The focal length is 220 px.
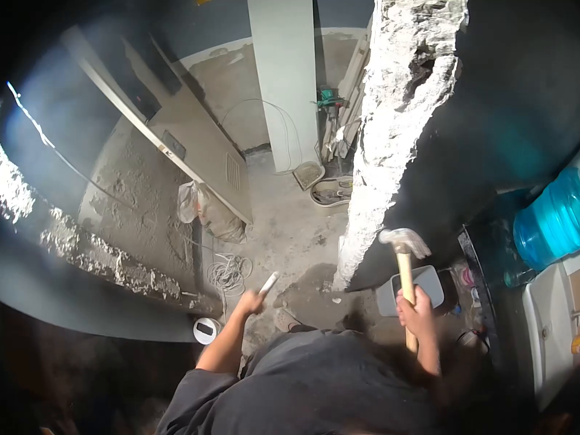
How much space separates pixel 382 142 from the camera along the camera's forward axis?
33.3 cm

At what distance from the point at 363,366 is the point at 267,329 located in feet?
4.15

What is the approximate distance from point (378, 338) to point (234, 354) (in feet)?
3.86

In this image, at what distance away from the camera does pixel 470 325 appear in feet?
3.35

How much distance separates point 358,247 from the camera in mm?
694

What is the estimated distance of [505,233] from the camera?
1.728 feet

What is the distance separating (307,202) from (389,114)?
1.60 metres

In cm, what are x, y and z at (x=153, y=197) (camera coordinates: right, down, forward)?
(-86.7, -13.5, 121.6)

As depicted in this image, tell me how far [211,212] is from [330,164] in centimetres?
121.0

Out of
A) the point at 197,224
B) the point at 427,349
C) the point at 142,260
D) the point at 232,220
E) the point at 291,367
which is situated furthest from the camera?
the point at 197,224

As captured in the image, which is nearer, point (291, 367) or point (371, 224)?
point (291, 367)

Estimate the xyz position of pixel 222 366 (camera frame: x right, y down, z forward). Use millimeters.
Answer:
(-157, 313, 385)

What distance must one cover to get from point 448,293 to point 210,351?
1558mm

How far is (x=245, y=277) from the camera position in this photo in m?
1.67

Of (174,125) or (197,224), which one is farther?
(197,224)

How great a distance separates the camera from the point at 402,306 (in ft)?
1.31

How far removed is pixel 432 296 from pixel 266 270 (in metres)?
1.19

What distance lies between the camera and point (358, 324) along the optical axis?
51.30 inches

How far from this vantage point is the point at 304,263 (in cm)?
158.4

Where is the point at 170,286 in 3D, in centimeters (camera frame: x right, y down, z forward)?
(-60.5, 32.9, 95.5)

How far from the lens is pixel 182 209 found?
1.42 metres

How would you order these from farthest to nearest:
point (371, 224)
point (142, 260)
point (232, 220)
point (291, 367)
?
point (232, 220) > point (142, 260) > point (371, 224) > point (291, 367)

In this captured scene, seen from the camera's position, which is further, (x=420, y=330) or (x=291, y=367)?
(x=420, y=330)
